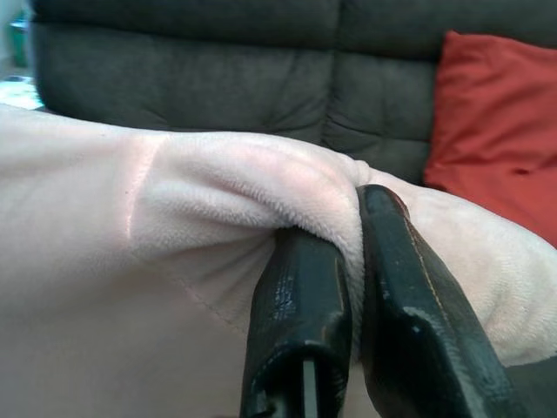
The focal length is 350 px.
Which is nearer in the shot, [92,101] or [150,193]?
[150,193]

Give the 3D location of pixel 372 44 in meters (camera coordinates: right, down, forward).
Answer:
(0.230, -0.381, 0.851)

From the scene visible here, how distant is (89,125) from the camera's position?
0.364ft

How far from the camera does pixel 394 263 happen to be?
61mm

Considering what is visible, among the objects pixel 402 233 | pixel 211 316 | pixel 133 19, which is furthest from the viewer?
pixel 133 19

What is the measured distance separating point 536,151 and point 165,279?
96.4 centimetres

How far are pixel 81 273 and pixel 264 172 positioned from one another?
6.2 cm

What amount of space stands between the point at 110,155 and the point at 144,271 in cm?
3.6

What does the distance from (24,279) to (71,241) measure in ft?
0.07

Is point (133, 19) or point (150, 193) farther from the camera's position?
point (133, 19)

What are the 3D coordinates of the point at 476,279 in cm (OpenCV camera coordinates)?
(4.8, 1.9, 8.3)

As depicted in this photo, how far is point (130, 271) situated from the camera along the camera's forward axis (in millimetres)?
91

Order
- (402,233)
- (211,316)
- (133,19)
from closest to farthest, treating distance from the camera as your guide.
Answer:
(402,233) < (211,316) < (133,19)

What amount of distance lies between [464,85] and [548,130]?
0.23m

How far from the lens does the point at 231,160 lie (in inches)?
2.98

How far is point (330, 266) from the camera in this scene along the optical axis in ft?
0.20

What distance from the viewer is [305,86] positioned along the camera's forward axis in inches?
34.12

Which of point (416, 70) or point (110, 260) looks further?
point (416, 70)

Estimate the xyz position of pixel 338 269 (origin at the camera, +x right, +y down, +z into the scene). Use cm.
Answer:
(1.1, 1.2, 6.1)

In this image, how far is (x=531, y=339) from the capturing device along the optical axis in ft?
0.28

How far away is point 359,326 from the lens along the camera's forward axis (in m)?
0.07

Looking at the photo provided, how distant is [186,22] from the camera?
0.80 m
